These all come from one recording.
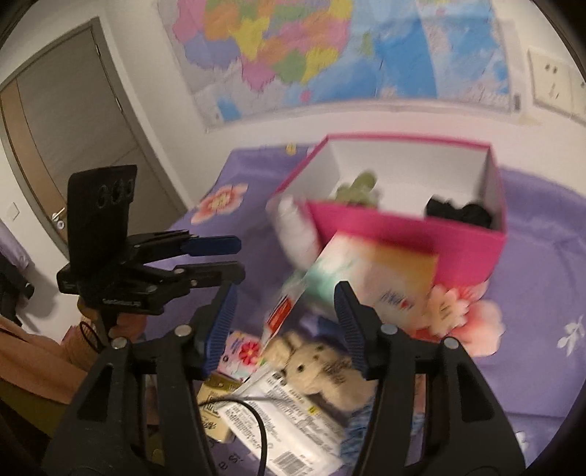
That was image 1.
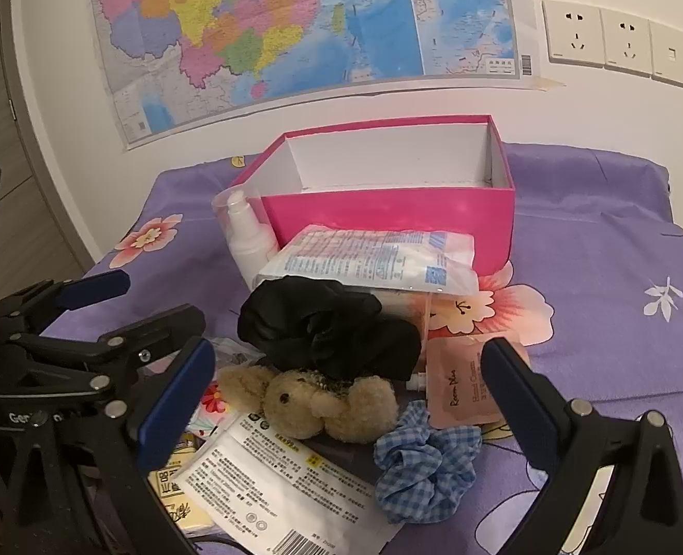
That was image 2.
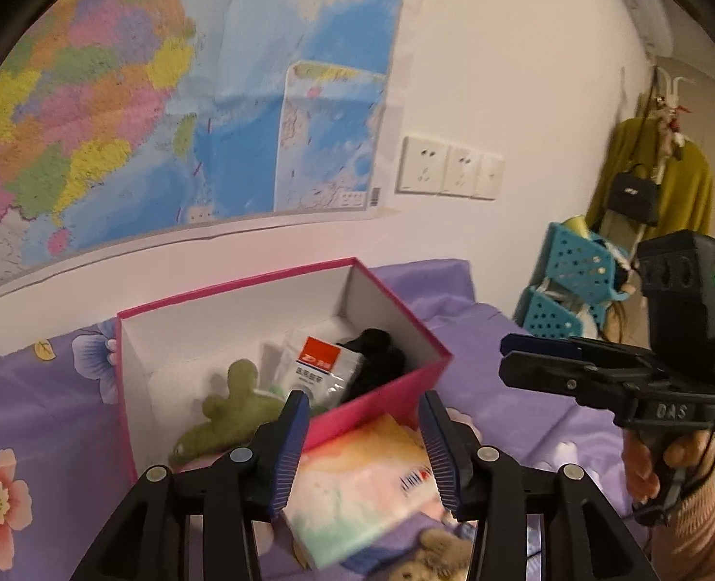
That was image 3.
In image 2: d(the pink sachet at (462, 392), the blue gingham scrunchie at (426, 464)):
6cm
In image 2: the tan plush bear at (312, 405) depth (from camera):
17cm
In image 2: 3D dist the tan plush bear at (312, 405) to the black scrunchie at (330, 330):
5cm
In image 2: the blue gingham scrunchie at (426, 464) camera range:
14cm
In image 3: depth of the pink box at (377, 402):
22cm
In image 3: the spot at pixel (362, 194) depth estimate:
39cm
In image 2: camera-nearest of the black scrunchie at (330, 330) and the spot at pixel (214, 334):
The black scrunchie at (330, 330)
